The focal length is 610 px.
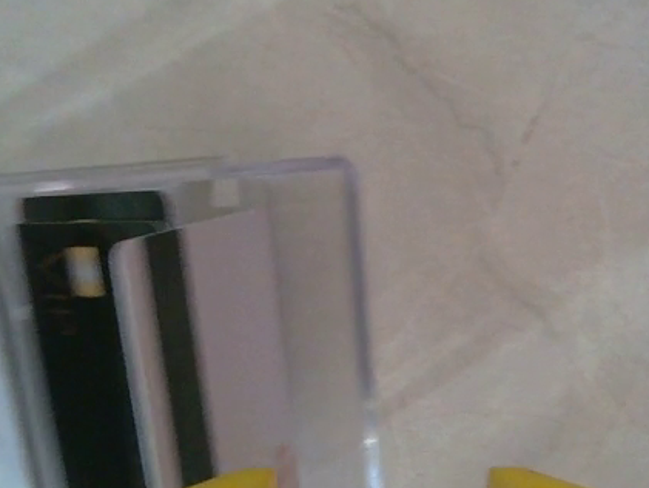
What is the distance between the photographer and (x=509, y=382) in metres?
0.196

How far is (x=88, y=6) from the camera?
0.537 feet

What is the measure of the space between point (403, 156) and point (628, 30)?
83 millimetres

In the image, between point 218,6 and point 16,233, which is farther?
point 218,6

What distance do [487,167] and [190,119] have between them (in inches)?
3.50

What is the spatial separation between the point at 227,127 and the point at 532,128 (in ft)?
0.304

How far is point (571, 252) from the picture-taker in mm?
193

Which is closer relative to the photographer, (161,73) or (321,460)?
(161,73)

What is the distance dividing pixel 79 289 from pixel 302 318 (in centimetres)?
6.9

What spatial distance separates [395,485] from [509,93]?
13.0cm

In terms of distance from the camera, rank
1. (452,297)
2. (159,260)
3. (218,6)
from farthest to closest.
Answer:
(452,297), (218,6), (159,260)

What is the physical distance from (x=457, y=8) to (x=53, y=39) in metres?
0.111

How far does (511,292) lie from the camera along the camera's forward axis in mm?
192

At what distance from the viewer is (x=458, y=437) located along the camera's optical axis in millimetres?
196

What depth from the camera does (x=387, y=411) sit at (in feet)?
0.626

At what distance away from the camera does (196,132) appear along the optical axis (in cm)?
17.2

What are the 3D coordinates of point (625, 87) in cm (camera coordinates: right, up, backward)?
(9.6, 5.0, -18.8)

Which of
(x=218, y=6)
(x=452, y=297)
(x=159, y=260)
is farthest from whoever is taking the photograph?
(x=452, y=297)

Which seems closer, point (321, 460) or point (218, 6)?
point (218, 6)

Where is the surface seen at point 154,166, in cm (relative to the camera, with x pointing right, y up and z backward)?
(-4.6, 2.1, -17.1)

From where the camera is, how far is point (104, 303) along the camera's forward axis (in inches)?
5.14

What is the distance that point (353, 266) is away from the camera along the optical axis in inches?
7.20

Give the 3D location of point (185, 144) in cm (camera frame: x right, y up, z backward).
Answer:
(-3.8, 2.7, -17.1)
